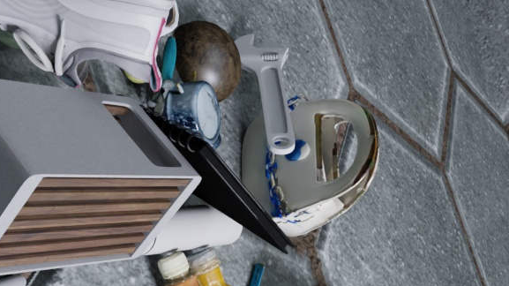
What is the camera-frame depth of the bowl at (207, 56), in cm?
112.7
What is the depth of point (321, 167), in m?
1.07
